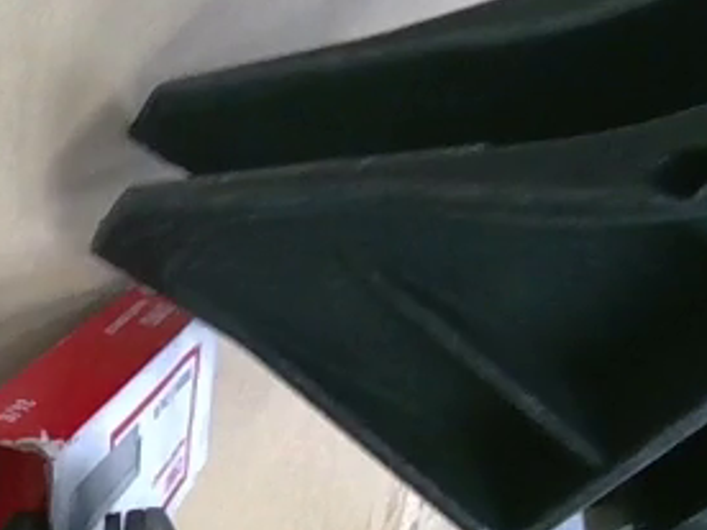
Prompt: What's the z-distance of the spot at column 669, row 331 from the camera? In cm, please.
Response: approximately 15.8 cm

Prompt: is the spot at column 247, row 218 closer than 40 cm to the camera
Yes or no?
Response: yes

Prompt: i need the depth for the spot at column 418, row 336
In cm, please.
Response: approximately 16.7 cm

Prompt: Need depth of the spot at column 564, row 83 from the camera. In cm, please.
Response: approximately 17.8 cm

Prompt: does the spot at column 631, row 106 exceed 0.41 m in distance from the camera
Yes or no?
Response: no

